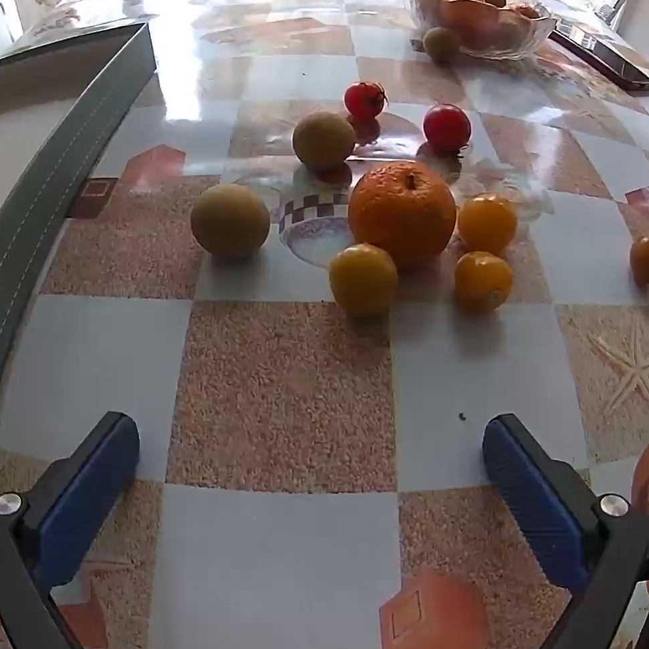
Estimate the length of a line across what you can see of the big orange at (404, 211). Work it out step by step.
Physical size ~ 3.6 cm
Opposite edges: (358, 181), (448, 240)
Apparent size = sqrt((448 - 358)**2 + (240 - 181)**2) = 108 px
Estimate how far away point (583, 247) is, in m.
0.152
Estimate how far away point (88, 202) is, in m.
0.163
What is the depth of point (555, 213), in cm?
16.2
